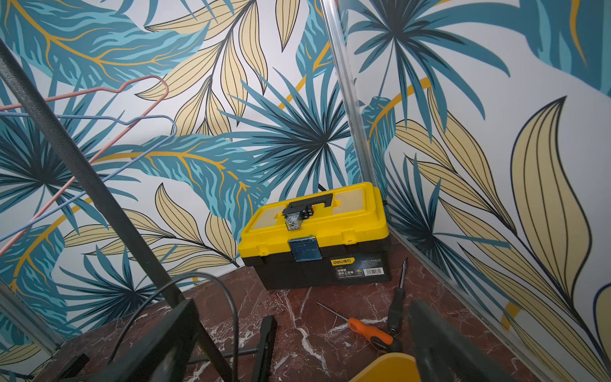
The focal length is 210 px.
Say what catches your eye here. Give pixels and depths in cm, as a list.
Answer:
- toolbox (314, 237): 46.1 cm

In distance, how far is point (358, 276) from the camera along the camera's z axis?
0.496 meters

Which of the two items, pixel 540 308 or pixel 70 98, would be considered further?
pixel 70 98

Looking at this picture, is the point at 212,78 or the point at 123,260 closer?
the point at 212,78

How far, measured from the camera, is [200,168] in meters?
0.669

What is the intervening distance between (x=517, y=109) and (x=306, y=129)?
1.658 feet

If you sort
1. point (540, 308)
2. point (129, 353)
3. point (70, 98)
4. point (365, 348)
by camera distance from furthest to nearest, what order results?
point (70, 98)
point (365, 348)
point (540, 308)
point (129, 353)

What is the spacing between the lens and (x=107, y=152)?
2.028 ft

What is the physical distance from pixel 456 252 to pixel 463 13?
0.387m

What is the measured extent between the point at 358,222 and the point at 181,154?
549 mm

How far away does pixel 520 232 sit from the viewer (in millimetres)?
287

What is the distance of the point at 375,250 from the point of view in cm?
43.4

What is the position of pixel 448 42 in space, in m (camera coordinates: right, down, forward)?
(0.200, -0.183, 0.288)

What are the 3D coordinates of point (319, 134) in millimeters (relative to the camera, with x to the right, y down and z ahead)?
(64, -162, 694)

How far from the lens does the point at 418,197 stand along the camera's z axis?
502 millimetres

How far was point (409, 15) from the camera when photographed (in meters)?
0.337

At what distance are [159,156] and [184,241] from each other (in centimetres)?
26.9

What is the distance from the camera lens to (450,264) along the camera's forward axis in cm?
47.5
